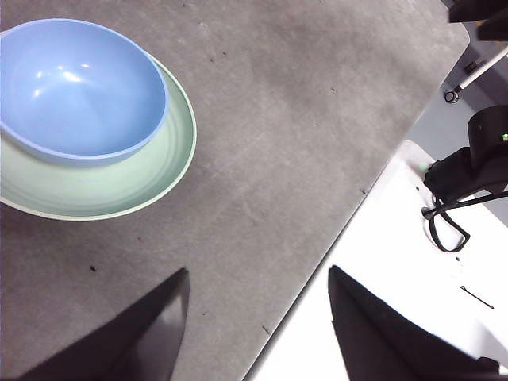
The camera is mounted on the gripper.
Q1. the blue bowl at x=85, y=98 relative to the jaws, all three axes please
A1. Left by 152 millimetres, then up by 36 millimetres, then forward by 216 millimetres.

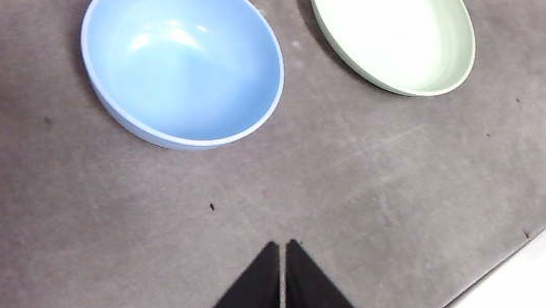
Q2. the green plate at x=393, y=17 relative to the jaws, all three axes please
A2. Right by 117 millimetres, then up by 21 millimetres, then forward by 412 millimetres.

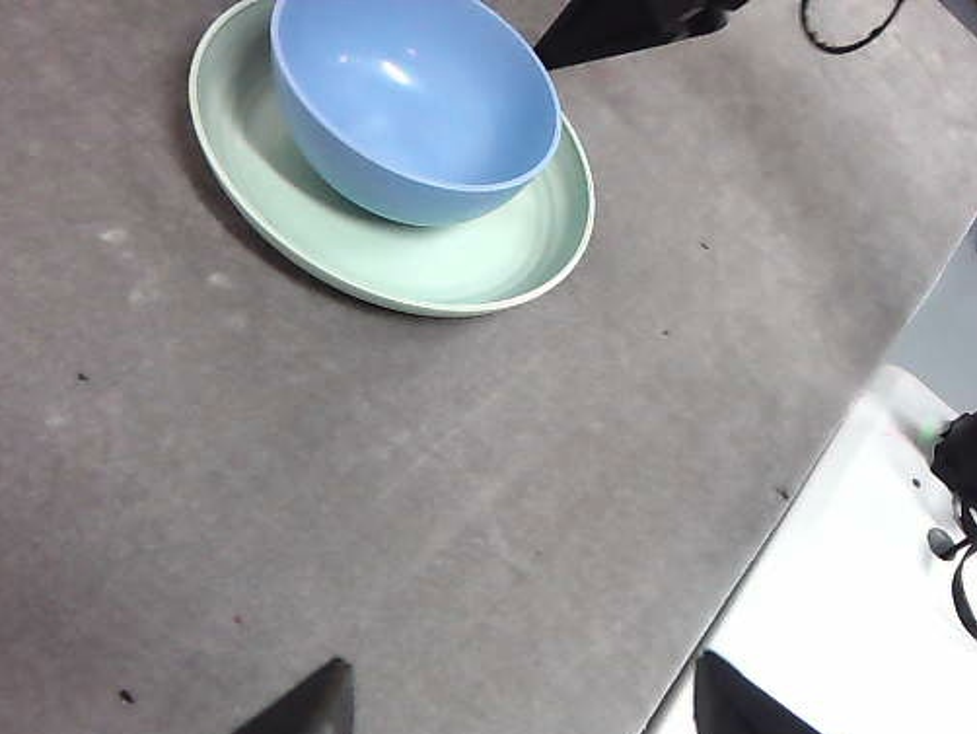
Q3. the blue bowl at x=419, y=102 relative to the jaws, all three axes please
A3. Left by 57 millimetres, then up by 88 millimetres, then forward by 396 millimetres.

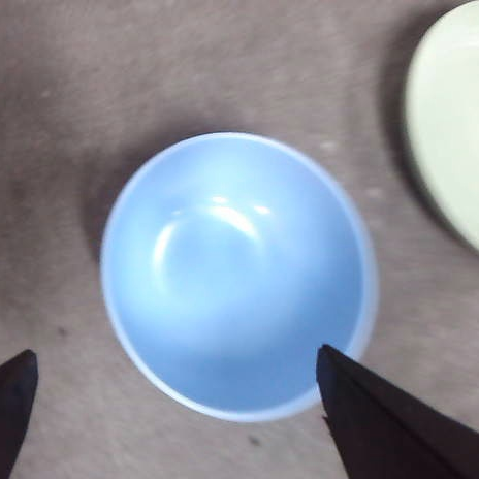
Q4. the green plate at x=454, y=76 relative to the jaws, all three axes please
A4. Right by 196 millimetres, then up by 68 millimetres, then forward by 253 millimetres.

